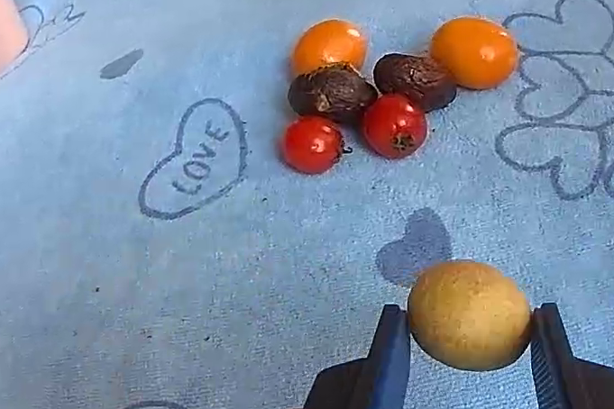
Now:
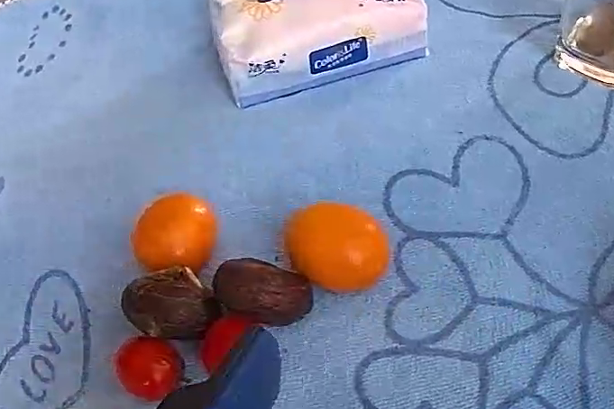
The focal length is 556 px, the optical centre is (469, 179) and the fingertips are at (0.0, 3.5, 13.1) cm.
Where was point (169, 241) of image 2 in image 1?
[330, 50]
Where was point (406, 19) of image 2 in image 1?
out of view
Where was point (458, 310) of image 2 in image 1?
[575, 98]
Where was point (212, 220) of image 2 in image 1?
[363, 40]
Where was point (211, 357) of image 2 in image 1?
[372, 126]
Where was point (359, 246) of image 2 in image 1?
[492, 46]
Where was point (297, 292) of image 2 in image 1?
[445, 76]
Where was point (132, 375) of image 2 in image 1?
[295, 150]
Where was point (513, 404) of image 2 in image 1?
out of view
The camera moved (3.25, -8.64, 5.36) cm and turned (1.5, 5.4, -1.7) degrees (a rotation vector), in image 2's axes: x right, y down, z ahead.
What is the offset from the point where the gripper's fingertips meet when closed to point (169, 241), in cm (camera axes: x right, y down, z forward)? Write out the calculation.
Match in image 1: (330, 50)
Lens distortion: too large to triangulate
Depth by eye ≈ 20.7 cm
Right of the camera ≈ -12.5 cm
Down from the camera ≈ 2.6 cm
From the fingertips = (right, down, depth) − fingertips = (-12.5, 2.6, 20.7) − (0.0, 3.5, 13.1) = (-12.5, -0.9, 7.6) cm
Between the fingers? no
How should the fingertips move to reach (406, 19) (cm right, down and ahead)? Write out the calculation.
Match in image 1: out of view, so can't triangulate
Depth by eye ≈ 32.7 cm
Right of the camera ≈ -3.8 cm
Down from the camera ≈ -9.7 cm
From the fingertips = (right, down, depth) − fingertips = (-3.8, -9.7, 32.7) − (0.0, 3.5, 13.1) = (-3.8, -13.2, 19.6) cm
Between the fingers? no
